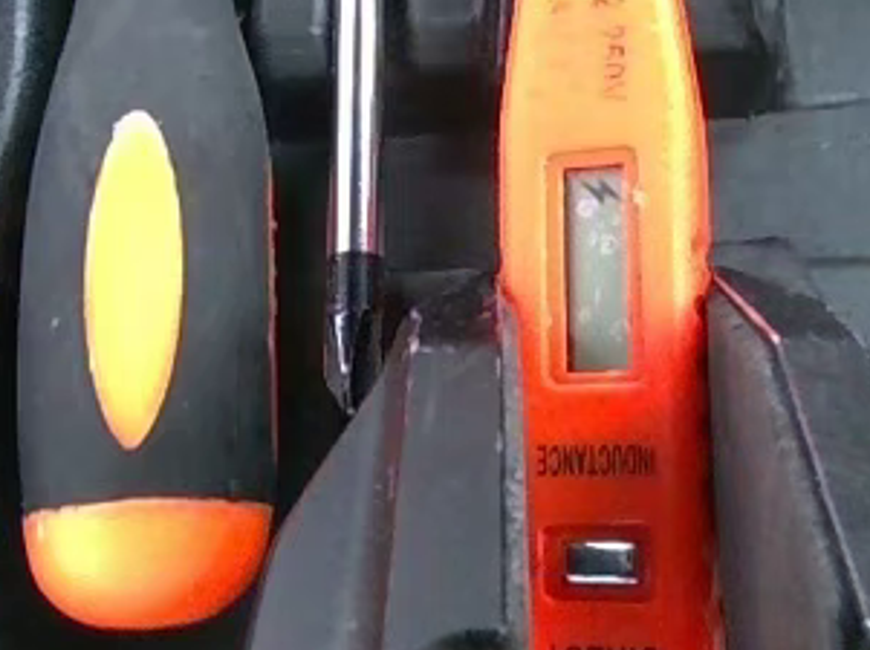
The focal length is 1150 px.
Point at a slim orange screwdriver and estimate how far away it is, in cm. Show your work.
Pixel: (605, 183)
Edge pixels: (501, 209), (706, 202)
Span in the image = sqrt((706 - 501)**2 + (209 - 202)**2) = 205 px
Actual span ~ 1.7 cm
Distance from the camera = focal length * actual span / span in the image = 1150 * 1.7 / 205 = 9.5 cm
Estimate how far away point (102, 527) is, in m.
0.096
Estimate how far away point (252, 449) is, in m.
0.101
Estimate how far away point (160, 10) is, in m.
0.114
